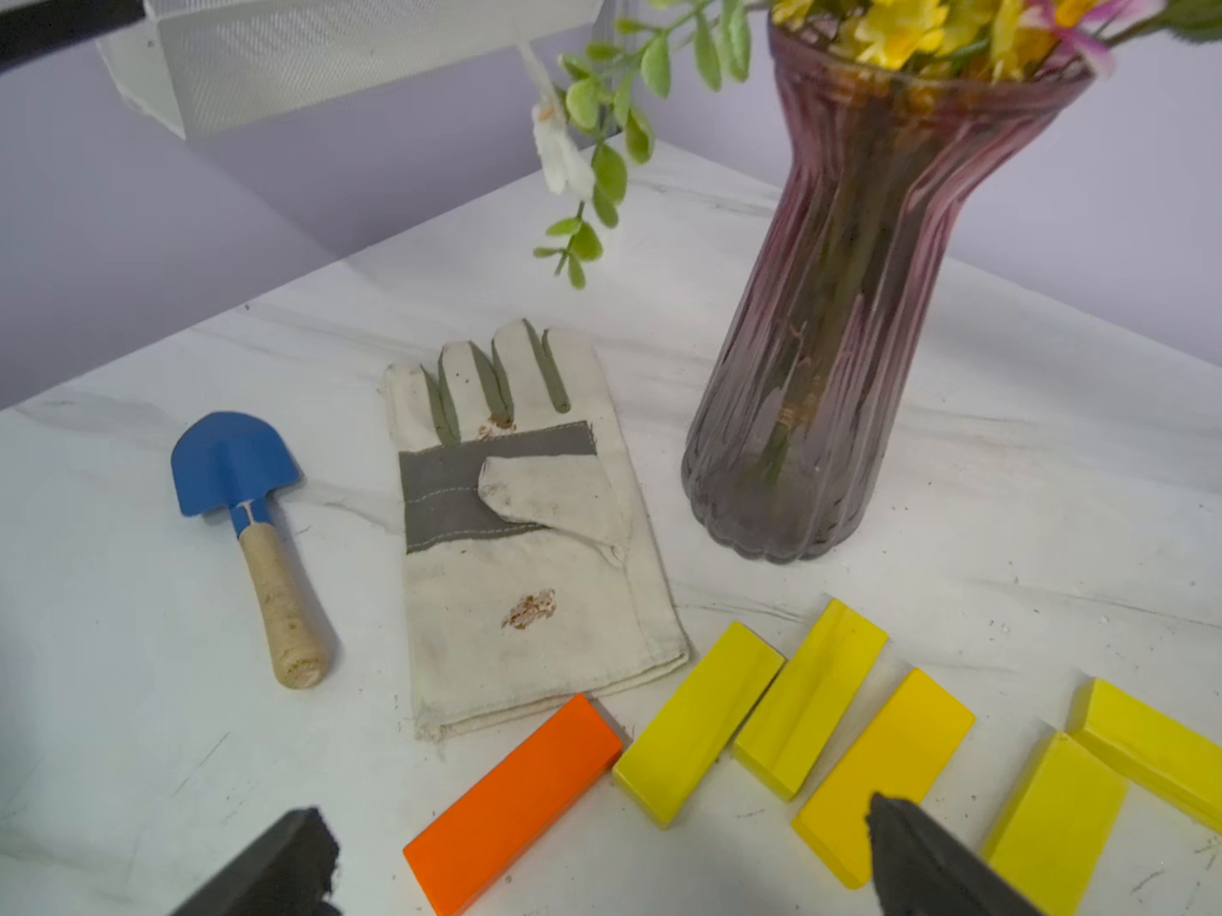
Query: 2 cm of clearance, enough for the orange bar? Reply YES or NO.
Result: NO
